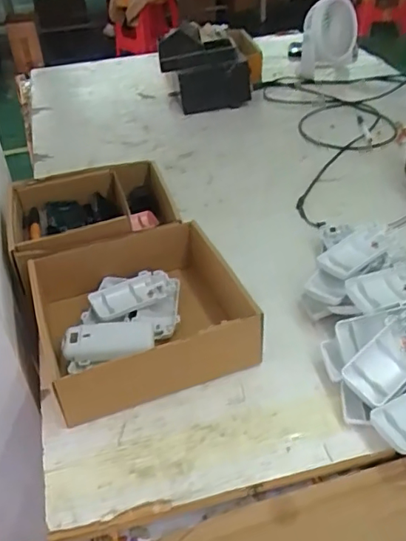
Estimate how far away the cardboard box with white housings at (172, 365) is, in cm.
57.7
